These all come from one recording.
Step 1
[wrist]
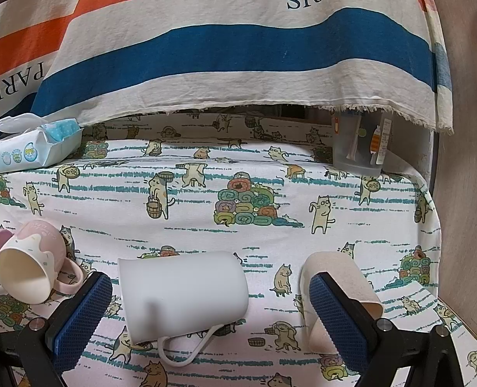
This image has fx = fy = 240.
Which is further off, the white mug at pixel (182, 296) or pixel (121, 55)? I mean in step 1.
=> pixel (121, 55)
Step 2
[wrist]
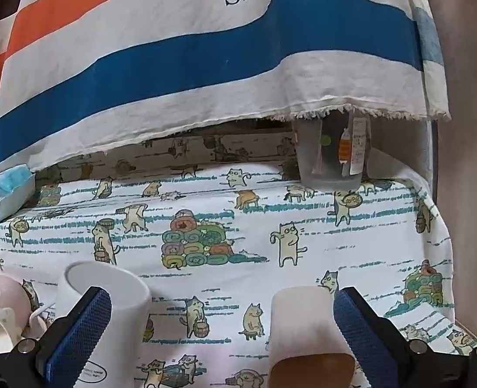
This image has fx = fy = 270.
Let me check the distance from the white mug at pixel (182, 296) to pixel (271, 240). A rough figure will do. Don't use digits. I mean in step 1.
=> fourteen centimetres
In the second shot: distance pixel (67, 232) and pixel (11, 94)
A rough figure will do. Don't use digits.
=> twenty-two centimetres
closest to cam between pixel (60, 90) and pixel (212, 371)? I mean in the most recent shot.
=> pixel (212, 371)
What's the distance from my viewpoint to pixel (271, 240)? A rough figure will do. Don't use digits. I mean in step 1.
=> twenty-nine centimetres
